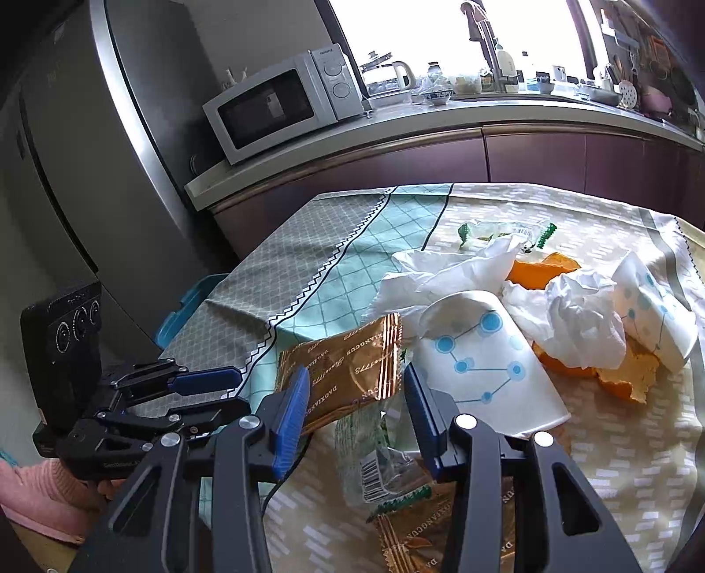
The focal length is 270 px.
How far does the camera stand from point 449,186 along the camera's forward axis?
1.065 feet

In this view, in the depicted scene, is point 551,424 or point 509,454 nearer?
point 509,454

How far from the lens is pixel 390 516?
0.101m

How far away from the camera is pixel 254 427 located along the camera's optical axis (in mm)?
75

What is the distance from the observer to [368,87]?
2.640 feet

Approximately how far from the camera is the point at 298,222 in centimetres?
39.4

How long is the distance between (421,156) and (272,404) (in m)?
0.605

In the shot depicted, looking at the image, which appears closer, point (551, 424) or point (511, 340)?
point (551, 424)

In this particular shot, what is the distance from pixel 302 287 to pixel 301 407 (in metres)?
0.184

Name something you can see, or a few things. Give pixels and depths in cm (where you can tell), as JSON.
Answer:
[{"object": "grey fridge", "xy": [88, 154]}, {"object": "microwave", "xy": [282, 102], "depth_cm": 58.7}, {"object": "clear green-edged wrapper", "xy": [378, 462]}]

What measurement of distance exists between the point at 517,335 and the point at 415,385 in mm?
60

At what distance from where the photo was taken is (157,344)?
1.290 ft

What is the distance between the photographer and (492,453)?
6.1cm

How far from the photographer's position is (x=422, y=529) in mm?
89

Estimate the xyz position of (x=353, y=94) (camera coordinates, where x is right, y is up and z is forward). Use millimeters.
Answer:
(-4, 592, 591)

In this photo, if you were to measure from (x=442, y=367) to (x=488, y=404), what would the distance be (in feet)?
0.096

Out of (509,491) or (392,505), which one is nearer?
(509,491)

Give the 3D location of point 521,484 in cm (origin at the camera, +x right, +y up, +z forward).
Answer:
(5.2, -5.5, 5.8)
